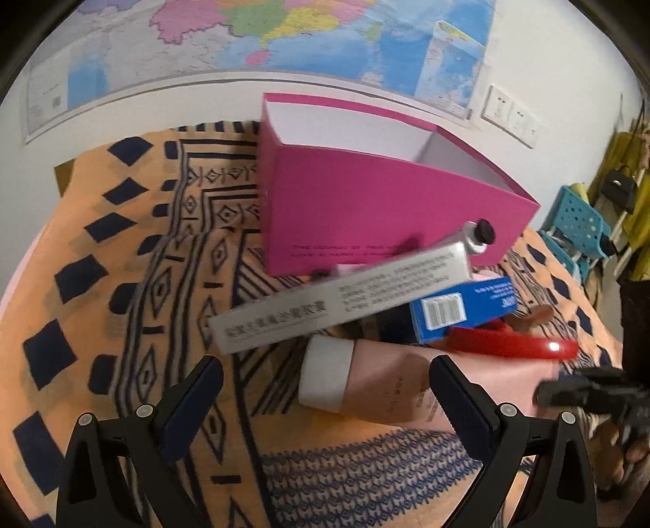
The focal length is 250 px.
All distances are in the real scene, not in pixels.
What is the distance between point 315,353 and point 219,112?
38.3 cm

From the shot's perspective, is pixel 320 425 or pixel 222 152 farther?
pixel 222 152

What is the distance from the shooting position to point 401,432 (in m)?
0.128

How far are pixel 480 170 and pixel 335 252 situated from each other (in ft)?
0.886

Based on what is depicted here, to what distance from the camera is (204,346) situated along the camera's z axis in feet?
0.469

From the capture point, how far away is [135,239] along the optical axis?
0.639 ft

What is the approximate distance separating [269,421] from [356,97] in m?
0.445

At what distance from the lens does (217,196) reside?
0.268 metres

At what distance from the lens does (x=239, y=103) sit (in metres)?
0.293

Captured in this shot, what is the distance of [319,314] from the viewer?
122 millimetres

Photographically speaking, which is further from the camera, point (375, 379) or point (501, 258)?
point (501, 258)

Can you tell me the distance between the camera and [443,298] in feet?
0.420

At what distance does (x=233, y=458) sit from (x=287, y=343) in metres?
0.081

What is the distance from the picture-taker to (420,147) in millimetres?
370

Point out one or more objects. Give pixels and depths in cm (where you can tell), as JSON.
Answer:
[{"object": "magenta box", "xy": [365, 211], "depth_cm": 16.3}, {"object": "blue carton", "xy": [463, 308], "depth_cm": 13.0}, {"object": "grey carton", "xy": [345, 300]}, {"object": "blue chair", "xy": [577, 227]}, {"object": "pink tube", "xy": [386, 390], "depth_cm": 10.9}, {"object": "silver tube", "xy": [479, 235], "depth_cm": 13.9}]

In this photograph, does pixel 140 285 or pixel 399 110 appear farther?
pixel 399 110

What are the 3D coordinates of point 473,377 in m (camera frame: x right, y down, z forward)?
(0.072, 0.044, 0.100)

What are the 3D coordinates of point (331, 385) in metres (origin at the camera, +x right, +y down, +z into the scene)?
(0.003, 0.048, 0.113)
